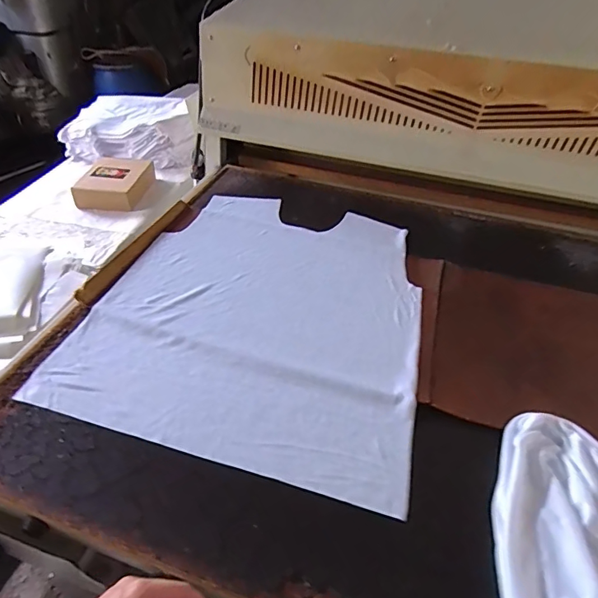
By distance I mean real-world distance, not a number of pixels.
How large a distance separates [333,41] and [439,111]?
293 millimetres

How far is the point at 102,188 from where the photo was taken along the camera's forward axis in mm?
1529

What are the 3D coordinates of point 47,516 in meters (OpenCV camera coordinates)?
(-0.299, 0.259, 0.476)

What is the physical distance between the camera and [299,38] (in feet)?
3.650

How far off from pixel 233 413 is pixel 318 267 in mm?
403

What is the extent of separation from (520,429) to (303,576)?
37.0cm

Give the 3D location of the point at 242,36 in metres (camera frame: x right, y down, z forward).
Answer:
(-0.145, -0.638, 1.148)

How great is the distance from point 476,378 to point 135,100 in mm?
1857

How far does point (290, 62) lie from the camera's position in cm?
114.3

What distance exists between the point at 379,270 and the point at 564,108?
0.538 meters

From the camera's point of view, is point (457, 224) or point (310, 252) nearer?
point (310, 252)

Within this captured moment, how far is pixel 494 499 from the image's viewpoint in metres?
0.554

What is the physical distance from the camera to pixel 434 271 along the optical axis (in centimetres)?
95.4

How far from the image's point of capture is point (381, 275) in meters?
0.926

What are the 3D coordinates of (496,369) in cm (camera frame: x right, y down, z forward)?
(31.5, 11.6, 74.3)

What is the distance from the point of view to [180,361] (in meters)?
0.685

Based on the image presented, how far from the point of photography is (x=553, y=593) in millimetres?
471

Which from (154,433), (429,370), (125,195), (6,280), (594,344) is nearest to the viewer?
(154,433)

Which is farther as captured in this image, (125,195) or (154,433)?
(125,195)

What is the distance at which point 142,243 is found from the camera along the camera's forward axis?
91.1cm

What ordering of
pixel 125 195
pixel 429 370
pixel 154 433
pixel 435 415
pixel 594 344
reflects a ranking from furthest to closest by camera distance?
pixel 125 195
pixel 594 344
pixel 429 370
pixel 435 415
pixel 154 433

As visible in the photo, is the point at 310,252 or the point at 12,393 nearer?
the point at 12,393

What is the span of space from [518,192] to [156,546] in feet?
3.793
